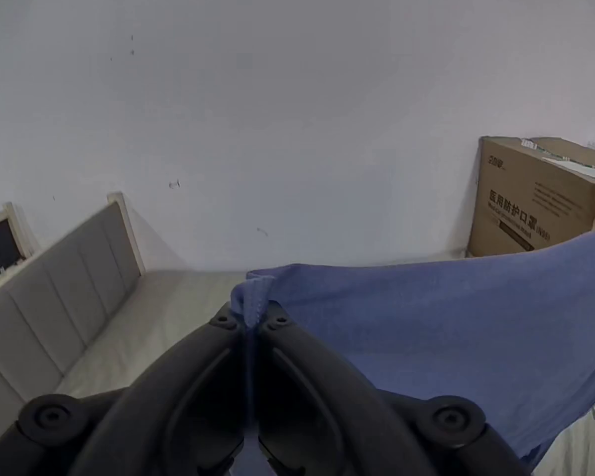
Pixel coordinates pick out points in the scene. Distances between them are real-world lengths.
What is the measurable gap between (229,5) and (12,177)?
1.494 m

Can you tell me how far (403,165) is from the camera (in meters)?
1.018

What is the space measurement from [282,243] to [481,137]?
937mm

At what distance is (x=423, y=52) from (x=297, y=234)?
0.859 metres

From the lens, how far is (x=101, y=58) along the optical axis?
2.543 ft

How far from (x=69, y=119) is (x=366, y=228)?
137.4 centimetres

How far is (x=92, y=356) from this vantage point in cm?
73.2

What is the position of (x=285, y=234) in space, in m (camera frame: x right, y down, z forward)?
(-0.049, -0.014, 1.139)

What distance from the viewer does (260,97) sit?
2.931 feet

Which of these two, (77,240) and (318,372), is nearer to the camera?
(318,372)

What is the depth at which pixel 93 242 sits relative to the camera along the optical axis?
84.6 centimetres

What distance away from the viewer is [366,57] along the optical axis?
0.833m

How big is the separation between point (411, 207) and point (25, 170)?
1894mm

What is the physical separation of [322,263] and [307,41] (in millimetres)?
870

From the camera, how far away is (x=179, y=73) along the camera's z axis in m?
0.836

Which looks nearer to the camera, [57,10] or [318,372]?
[318,372]

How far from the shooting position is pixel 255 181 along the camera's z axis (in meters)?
1.035

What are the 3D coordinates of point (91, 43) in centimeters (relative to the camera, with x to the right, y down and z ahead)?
(-82.5, -76.4, 73.8)

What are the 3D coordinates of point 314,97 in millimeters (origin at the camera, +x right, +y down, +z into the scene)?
(72, -481, 897)

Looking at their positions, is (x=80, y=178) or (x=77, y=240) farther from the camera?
(x=80, y=178)

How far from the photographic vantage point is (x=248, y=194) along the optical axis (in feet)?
3.475
